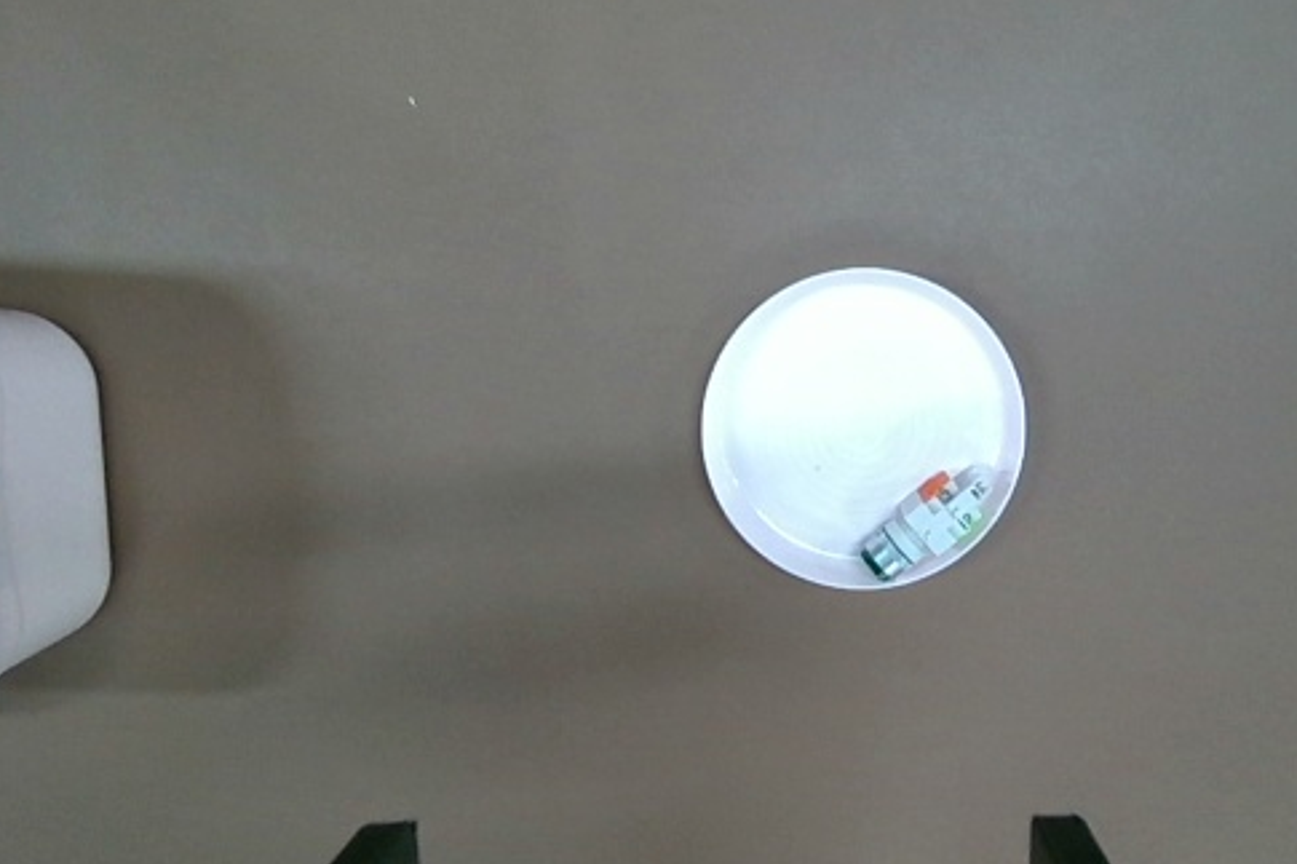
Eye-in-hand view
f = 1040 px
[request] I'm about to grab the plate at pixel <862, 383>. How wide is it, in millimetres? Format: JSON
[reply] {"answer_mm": 185}
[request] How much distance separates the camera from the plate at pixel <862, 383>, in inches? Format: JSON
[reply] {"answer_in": 23.6}
